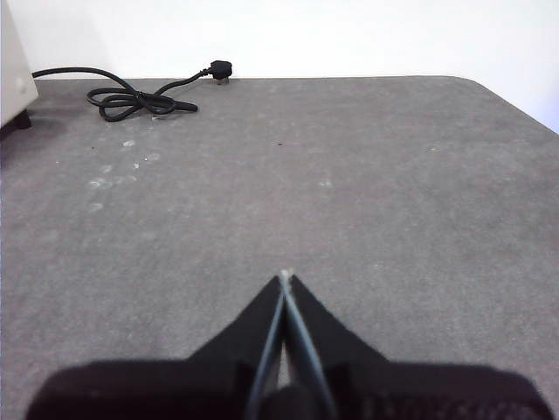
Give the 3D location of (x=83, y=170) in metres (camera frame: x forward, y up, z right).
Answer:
(0.422, 0.041, -0.216)

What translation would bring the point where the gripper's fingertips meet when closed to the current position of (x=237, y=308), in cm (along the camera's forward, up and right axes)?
(13.8, -4.3, -3.4)

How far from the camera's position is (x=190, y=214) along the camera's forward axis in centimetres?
36.1

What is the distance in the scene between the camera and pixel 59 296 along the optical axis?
0.277 meters

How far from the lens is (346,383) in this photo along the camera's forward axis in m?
0.058

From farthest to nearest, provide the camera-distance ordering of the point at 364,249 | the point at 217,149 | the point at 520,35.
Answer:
the point at 520,35, the point at 217,149, the point at 364,249

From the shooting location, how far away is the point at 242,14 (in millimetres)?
658

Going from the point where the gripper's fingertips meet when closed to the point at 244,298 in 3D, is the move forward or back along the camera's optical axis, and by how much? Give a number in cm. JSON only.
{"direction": "forward", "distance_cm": 14.5}

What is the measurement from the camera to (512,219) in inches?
14.31

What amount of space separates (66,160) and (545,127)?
612 millimetres

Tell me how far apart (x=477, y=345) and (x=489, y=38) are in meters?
0.657

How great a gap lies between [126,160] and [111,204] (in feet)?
0.294

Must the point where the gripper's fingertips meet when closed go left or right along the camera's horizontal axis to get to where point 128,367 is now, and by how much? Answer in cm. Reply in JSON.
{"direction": "left", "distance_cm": 2.2}

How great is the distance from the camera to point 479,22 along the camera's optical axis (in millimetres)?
699

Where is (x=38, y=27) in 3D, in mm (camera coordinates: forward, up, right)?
(636, 293, -400)

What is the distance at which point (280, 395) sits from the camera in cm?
9.0

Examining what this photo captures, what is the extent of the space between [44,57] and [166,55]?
20.1cm

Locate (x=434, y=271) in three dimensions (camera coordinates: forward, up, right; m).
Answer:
(0.305, -0.049, 0.114)

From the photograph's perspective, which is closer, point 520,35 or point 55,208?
point 55,208

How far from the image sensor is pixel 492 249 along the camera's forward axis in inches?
12.88

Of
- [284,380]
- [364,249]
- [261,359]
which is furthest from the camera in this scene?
[364,249]

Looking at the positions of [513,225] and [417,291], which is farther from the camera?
[513,225]

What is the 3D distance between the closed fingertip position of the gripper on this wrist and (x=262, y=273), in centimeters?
16.9

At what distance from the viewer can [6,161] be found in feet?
1.421

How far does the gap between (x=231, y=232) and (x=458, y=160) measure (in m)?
0.284

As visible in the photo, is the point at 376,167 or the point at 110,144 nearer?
the point at 376,167

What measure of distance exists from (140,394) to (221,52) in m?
0.708
